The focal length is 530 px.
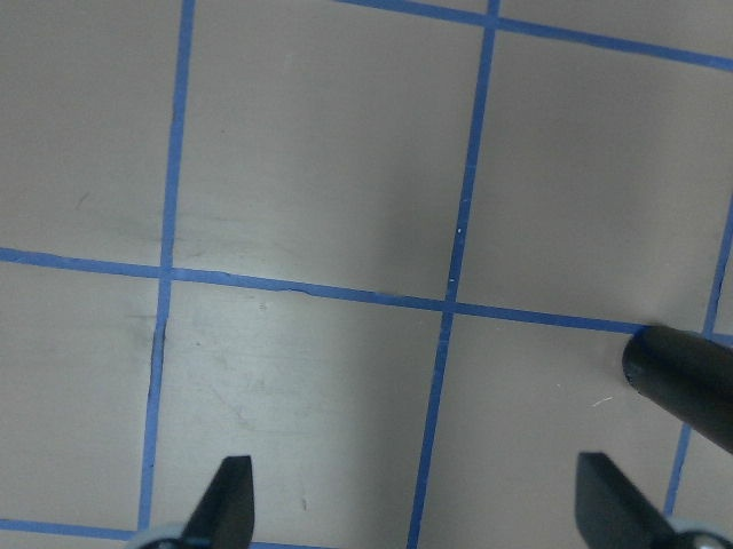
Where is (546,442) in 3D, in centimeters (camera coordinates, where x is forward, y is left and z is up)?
(48.5, -16.1, -15.5)

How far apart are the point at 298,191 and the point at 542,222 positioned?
210mm

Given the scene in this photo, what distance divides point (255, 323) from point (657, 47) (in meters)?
0.41

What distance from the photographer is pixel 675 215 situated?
1.530 ft

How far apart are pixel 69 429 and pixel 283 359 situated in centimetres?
19.1

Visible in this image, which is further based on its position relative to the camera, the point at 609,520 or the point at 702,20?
the point at 702,20

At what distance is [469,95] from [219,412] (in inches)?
13.50

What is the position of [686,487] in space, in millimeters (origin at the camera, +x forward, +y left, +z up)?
(502, -300, -205)

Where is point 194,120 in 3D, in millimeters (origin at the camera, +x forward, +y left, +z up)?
(426, 143, 123)

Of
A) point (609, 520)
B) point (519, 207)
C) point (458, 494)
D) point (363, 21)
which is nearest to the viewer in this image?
point (609, 520)

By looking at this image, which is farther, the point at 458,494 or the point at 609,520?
the point at 458,494

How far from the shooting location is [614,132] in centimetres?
45.3

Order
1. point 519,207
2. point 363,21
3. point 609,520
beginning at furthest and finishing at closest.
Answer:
point 519,207 → point 363,21 → point 609,520

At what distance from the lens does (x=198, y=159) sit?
430 mm

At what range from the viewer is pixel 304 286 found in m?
0.45

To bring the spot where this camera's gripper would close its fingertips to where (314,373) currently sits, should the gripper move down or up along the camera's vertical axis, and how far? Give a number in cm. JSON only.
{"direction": "down", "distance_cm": 2.9}

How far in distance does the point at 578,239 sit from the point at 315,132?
24.4cm

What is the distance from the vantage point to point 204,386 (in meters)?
0.45

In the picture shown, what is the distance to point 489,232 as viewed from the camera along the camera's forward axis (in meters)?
0.46

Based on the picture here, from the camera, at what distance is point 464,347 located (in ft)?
1.53

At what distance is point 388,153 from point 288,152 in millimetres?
83

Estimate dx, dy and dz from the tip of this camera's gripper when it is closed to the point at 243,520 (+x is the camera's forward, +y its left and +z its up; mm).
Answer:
(-25, 45, -5)

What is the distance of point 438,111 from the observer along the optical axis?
1.441 feet

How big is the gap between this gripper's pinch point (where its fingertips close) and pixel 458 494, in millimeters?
362

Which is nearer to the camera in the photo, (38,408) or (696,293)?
(38,408)

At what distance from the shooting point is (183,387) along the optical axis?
1.487 feet

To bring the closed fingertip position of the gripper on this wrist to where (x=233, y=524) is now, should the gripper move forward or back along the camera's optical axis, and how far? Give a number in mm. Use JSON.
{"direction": "back", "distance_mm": 35}
